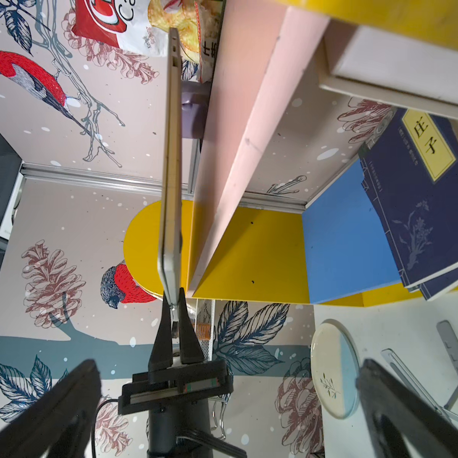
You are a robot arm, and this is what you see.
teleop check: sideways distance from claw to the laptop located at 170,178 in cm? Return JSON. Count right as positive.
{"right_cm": -3.7}

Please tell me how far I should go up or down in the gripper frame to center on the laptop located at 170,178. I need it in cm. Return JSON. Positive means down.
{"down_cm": -4.1}

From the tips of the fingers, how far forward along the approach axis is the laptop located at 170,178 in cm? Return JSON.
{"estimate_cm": 9.5}

